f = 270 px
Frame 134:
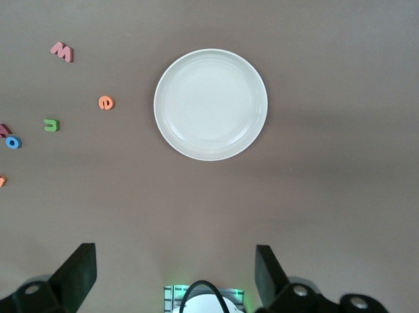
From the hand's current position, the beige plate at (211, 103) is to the right.
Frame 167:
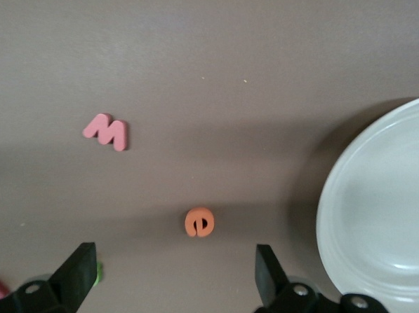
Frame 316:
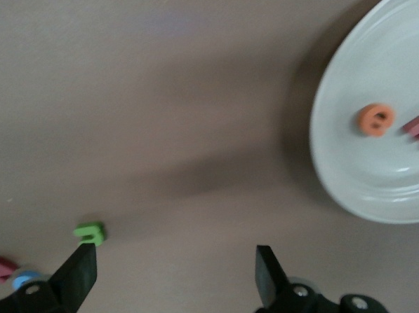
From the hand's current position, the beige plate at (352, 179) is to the right.
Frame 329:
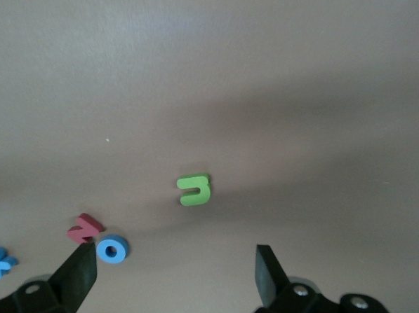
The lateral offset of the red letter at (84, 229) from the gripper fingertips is eighty-two millimetres left.
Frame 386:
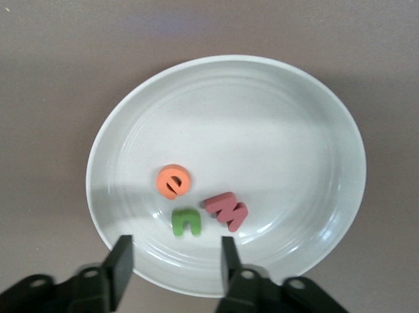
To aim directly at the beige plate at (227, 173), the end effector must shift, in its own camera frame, up.
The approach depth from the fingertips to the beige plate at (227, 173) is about fifty-one millimetres.
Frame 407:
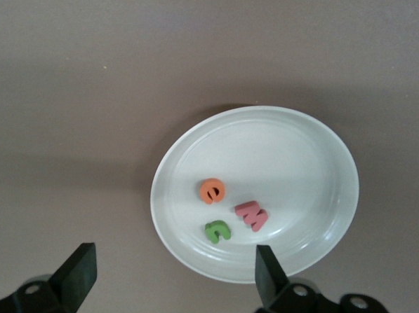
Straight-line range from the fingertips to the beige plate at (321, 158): one hundred sixty-eight millimetres.
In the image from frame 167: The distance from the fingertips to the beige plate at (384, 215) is one hundred eighty-three millimetres.
